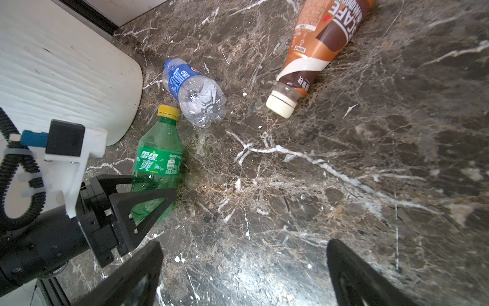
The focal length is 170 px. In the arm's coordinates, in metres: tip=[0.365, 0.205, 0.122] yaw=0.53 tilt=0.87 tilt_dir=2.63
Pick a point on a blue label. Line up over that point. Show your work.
Blue label: at (184, 71)
Going straight down, the gripper lands at: (293, 224)
Gap right in the picture ≈ -0.123 m
Gap up in the picture ≈ 0.188 m
Picture right, in the arm's axes = (cos(yaw), sin(yaw)) = (cos(0.53), sin(0.53)) = (0.863, 0.506)
Picture up, in the arm's axes = (-sin(yaw), cos(yaw)) = (-0.506, 0.863)
Move = gap right × picture right + gap up × picture up = -0.123 × (0.863, 0.506) + 0.188 × (-0.506, 0.863) = (-0.201, 0.100) m
New position = tip + move = (0.365, 0.205) + (-0.201, 0.100) = (0.164, 0.305) m
Length of the move = √((-0.201)² + 0.100²) = 0.225 m
Lined up already (within 0.02 m)? 0.225 ≥ 0.02, so no
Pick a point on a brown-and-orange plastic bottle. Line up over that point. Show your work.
Brown-and-orange plastic bottle: at (330, 19)
Going straight down, the gripper lands at: (293, 224)
Gap right in the picture ≈ 0.060 m
Gap up in the picture ≈ 0.180 m
Picture right, in the arm's axes = (cos(yaw), sin(yaw)) = (cos(0.53), sin(0.53)) = (0.863, 0.506)
Picture up, in the arm's axes = (-sin(yaw), cos(yaw)) = (-0.506, 0.863)
Move = gap right × picture right + gap up × picture up = 0.060 × (0.863, 0.506) + 0.180 × (-0.506, 0.863) = (-0.039, 0.186) m
New position = tip + move = (0.365, 0.205) + (-0.039, 0.186) = (0.326, 0.391) m
Length of the move = √((-0.039)² + 0.186²) = 0.190 m
Lined up already (within 0.02 m)? 0.190 ≥ 0.02, so no
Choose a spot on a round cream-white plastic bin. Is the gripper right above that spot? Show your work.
Round cream-white plastic bin: at (68, 78)
Going straight down, the gripper lands at: (293, 224)
Gap right in the picture ≈ -0.328 m
Gap up in the picture ≈ 0.212 m
Picture right, in the arm's axes = (cos(yaw), sin(yaw)) = (cos(0.53), sin(0.53)) = (0.863, 0.506)
Picture up, in the arm's axes = (-sin(yaw), cos(yaw)) = (-0.506, 0.863)
Move = gap right × picture right + gap up × picture up = -0.328 × (0.863, 0.506) + 0.212 × (-0.506, 0.863) = (-0.390, 0.017) m
New position = tip + move = (0.365, 0.205) + (-0.390, 0.017) = (-0.025, 0.222) m
Length of the move = √((-0.390)² + 0.017²) = 0.390 m
Lined up (within 0.02 m)? 0.390 ≥ 0.02, so no
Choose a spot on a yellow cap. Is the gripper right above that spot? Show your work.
Yellow cap: at (168, 112)
Going straight down, the gripper lands at: (293, 224)
Gap right in the picture ≈ -0.157 m
Gap up in the picture ≈ 0.141 m
Picture right, in the arm's axes = (cos(yaw), sin(yaw)) = (cos(0.53), sin(0.53)) = (0.863, 0.506)
Picture up, in the arm's axes = (-sin(yaw), cos(yaw)) = (-0.506, 0.863)
Move = gap right × picture right + gap up × picture up = -0.157 × (0.863, 0.506) + 0.141 × (-0.506, 0.863) = (-0.207, 0.042) m
New position = tip + move = (0.365, 0.205) + (-0.207, 0.042) = (0.158, 0.247) m
Length of the move = √((-0.207)² + 0.042²) = 0.211 m
Lined up (within 0.02 m)? 0.211 ≥ 0.02, so no
